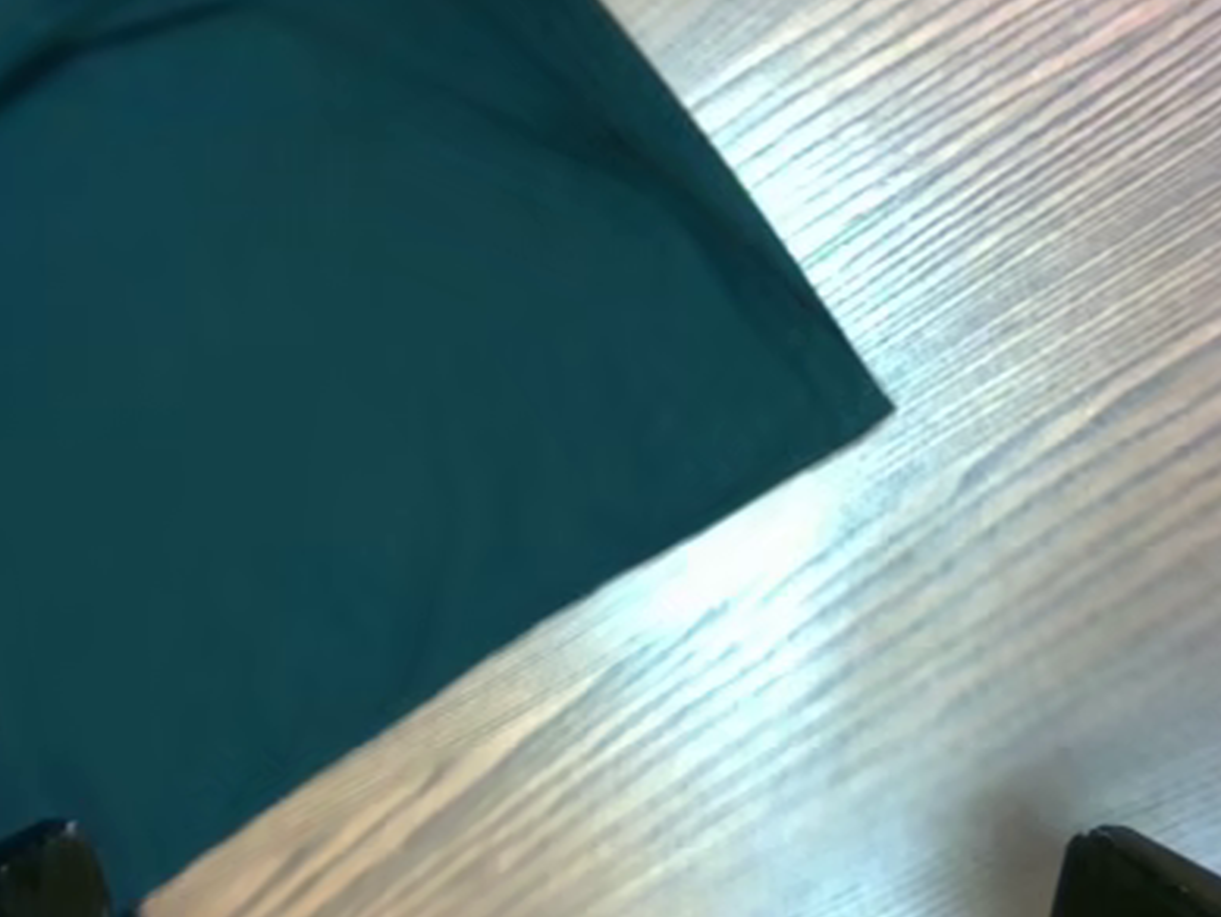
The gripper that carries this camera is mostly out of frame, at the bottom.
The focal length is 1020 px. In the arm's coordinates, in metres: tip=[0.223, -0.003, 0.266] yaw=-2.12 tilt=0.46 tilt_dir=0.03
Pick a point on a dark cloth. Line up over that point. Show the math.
Dark cloth: at (221, 321)
Spot straight below the gripper: (786, 564)
Gap right in the image ≈ -0.238 m
Gap up in the image ≈ 0.094 m
Image right, in the arm's axes = (cos(yaw), sin(yaw)) = (cos(-2.12), sin(-2.12)) = (-0.522, -0.853)
Image up, in the arm's axes = (-sin(yaw), cos(yaw)) = (0.853, -0.522)
Move = gap right · image right + gap up · image up = -0.238 · (-0.522, -0.853) + 0.094 · (0.853, -0.522) = (0.204, 0.154) m
Goal = tip + move = (0.223, -0.003) + (0.204, 0.154) = (0.427, 0.151) m
Distance to move = √(0.204² + 0.154²) = 0.256 m
Lined up to begin with (within 0.02 m)? 0.256 ≥ 0.02, so no
